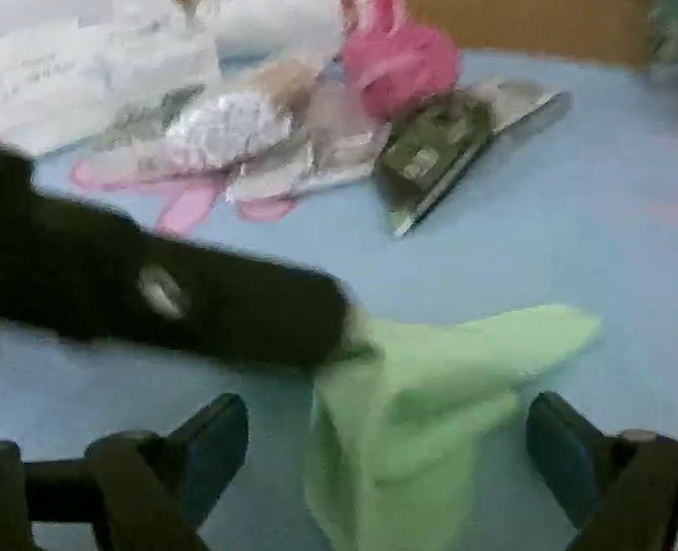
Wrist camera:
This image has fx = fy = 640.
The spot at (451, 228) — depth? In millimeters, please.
211 mm.

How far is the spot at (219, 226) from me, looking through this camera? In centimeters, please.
23.0 cm.

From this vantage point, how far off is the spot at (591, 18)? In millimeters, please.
396 mm.

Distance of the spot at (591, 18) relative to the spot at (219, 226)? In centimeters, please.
31.8 cm.

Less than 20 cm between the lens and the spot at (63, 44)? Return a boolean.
False

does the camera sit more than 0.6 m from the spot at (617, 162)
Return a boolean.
False

